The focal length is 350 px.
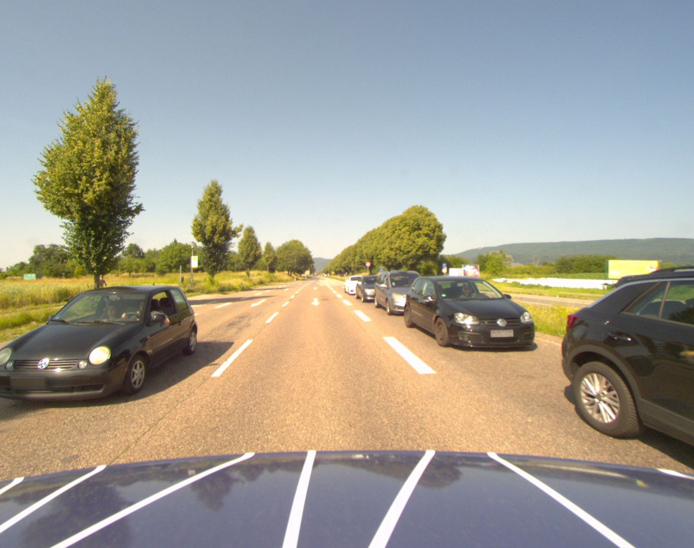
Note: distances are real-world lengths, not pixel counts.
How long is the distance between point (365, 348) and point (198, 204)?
107ft

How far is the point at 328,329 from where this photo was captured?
34.6 ft

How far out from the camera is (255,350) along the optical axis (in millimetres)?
7694

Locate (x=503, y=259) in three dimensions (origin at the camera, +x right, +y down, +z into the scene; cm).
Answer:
(3438, -332, 8249)

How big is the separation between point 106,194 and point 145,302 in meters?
13.0

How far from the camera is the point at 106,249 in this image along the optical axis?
15.7 meters

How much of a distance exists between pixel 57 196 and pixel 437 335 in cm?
1630

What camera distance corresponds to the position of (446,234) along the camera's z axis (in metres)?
77.6

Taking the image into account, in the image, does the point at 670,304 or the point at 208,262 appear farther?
the point at 208,262

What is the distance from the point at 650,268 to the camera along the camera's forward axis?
3057 cm

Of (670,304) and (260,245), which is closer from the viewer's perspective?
(670,304)

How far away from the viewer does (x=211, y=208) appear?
3468 centimetres

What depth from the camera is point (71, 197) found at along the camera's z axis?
14.2m

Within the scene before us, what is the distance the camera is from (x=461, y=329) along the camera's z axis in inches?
276

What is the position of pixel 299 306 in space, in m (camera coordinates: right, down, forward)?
(-2.50, 1.67, 17.80)

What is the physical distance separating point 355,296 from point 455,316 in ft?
59.9

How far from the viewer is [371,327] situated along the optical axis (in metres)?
10.8

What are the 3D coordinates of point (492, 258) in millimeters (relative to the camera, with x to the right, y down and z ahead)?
(31867, -3514, 82205)

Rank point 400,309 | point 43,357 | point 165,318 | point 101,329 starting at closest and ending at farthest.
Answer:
point 43,357 < point 101,329 < point 165,318 < point 400,309

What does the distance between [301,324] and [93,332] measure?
6.63 meters

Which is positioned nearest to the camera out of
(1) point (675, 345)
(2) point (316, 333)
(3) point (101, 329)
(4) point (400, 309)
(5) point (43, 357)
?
(1) point (675, 345)

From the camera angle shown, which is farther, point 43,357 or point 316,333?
point 316,333

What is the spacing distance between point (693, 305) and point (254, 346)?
723cm
